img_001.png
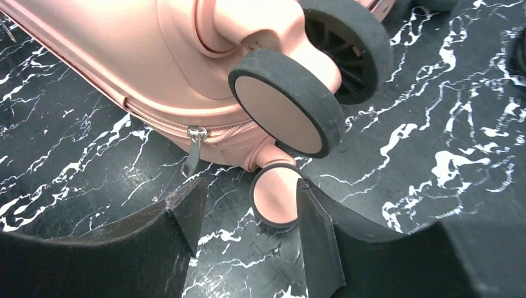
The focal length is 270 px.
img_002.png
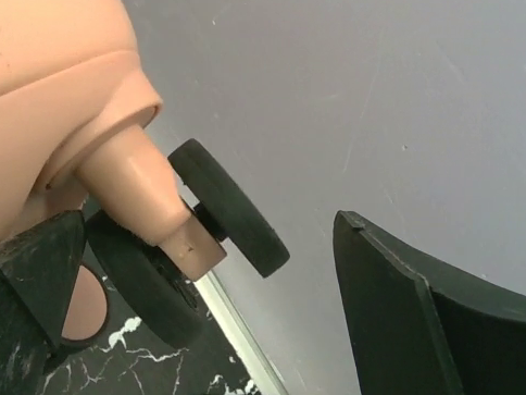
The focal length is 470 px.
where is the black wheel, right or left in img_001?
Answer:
Right
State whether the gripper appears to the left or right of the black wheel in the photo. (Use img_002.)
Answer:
Right
